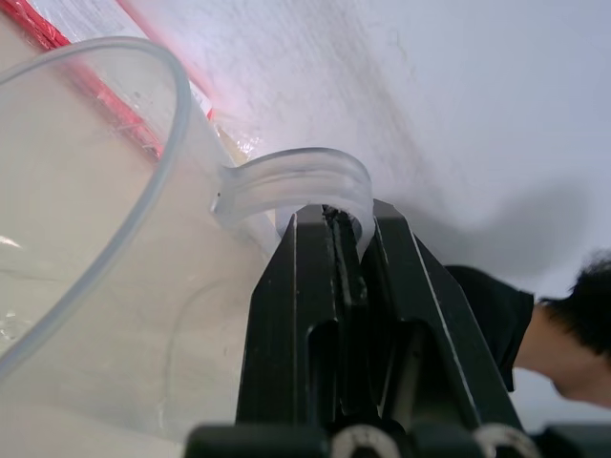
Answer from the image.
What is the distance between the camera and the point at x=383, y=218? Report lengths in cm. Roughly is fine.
7 cm
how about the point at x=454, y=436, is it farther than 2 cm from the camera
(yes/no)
yes
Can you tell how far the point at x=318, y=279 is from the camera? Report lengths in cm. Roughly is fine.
6 cm
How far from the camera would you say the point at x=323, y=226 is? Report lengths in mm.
71 mm
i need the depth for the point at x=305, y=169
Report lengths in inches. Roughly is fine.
3 in
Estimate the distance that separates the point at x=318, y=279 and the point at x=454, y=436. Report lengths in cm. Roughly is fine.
3 cm
